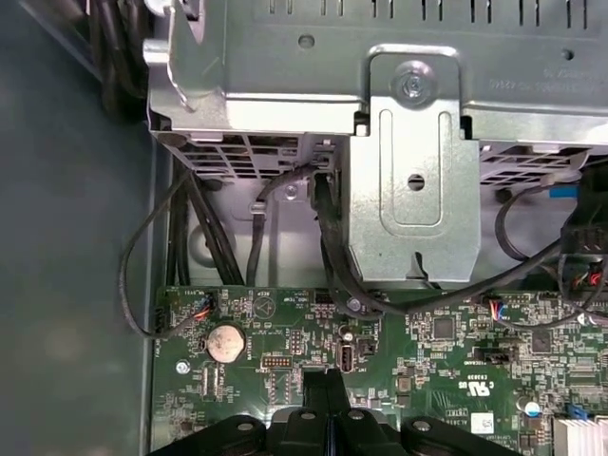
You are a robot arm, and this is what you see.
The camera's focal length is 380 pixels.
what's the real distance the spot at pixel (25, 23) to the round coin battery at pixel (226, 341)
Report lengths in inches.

6.2 inches

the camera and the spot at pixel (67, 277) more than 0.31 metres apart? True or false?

False

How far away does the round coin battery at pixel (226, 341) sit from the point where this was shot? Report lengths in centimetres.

20.3 centimetres

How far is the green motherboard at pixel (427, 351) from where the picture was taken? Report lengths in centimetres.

21.4 centimetres

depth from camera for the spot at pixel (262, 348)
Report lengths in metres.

0.210 metres

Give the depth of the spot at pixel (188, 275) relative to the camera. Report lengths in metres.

0.226 metres

